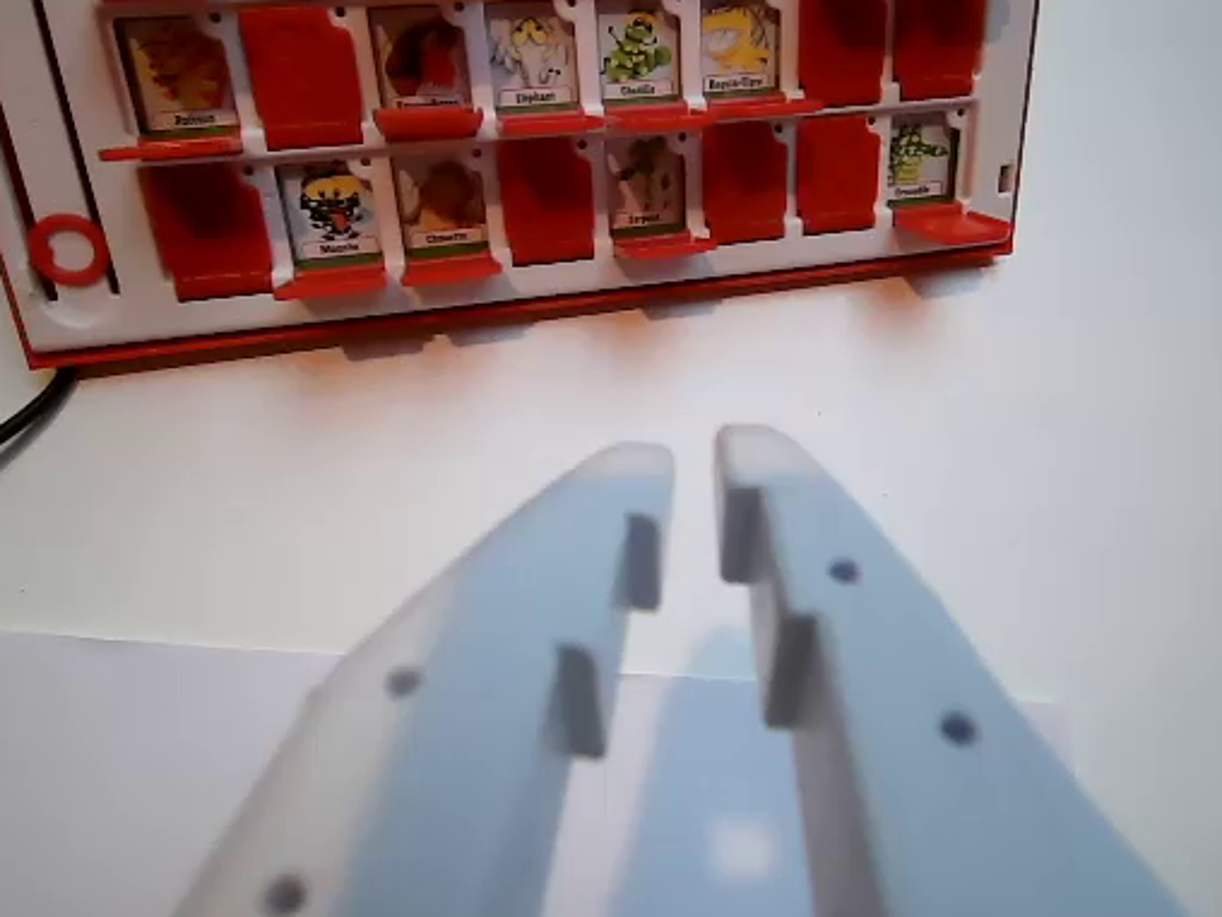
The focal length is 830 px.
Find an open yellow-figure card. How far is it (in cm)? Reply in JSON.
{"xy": [739, 44], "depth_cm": 25.2}
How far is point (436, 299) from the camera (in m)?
0.252
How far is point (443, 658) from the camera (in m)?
0.068
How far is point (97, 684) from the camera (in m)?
0.208
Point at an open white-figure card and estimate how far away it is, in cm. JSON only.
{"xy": [535, 56], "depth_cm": 24.2}
